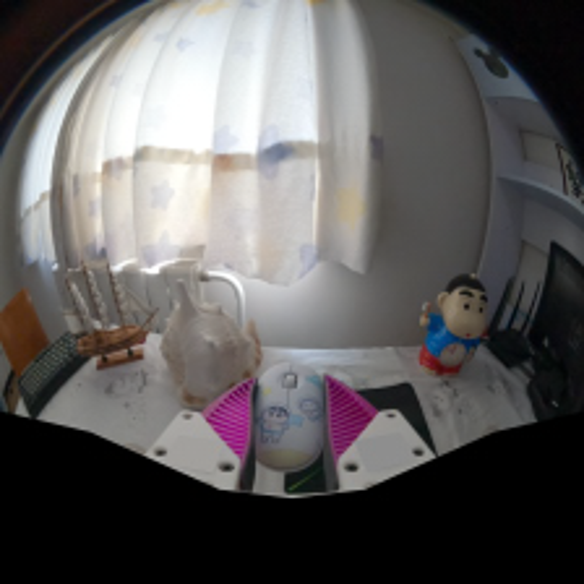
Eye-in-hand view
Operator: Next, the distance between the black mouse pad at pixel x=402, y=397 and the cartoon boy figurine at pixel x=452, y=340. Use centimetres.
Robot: about 16 centimeters
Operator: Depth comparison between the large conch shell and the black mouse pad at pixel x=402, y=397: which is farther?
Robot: the black mouse pad
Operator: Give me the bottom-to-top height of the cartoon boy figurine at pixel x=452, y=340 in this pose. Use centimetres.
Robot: about 21 centimeters
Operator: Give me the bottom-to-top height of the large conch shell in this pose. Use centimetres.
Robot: about 15 centimeters
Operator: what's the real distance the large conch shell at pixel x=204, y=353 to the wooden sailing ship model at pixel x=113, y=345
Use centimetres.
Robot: about 24 centimeters
